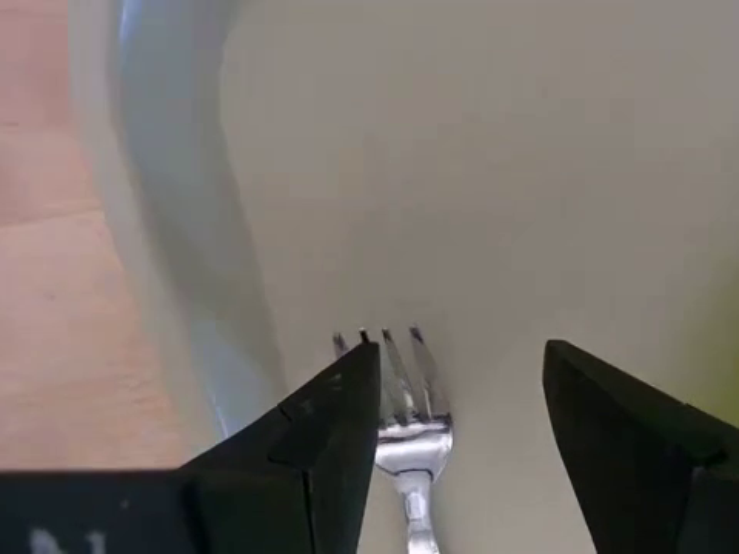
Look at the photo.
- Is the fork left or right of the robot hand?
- left
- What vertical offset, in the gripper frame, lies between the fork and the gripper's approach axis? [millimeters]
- down 34 millimeters
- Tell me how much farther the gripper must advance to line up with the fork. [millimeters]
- 16 millimeters
